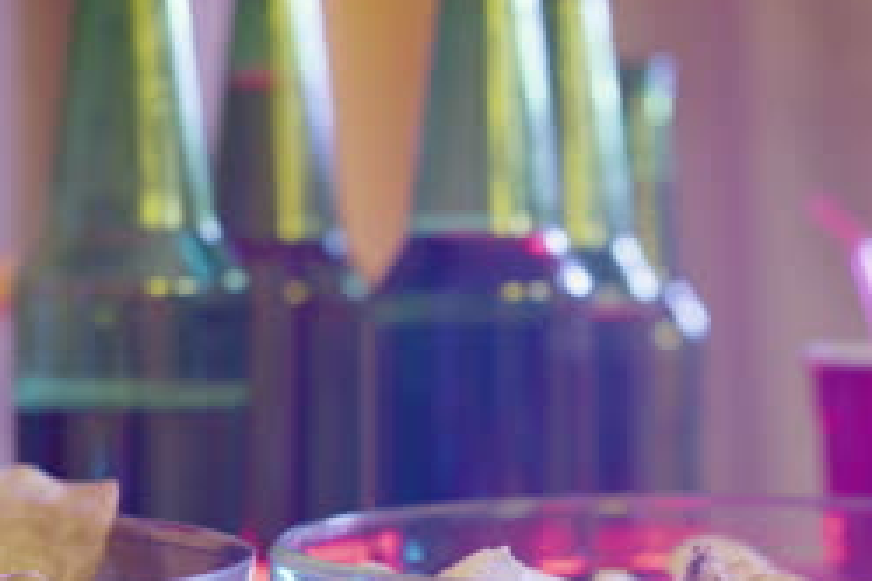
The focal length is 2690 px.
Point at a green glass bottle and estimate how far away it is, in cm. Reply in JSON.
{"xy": [663, 229], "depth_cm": 89.9}
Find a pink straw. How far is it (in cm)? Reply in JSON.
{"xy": [870, 274], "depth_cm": 69.5}
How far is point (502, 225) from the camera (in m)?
0.679
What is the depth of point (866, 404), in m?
0.658
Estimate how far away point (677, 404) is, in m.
0.808
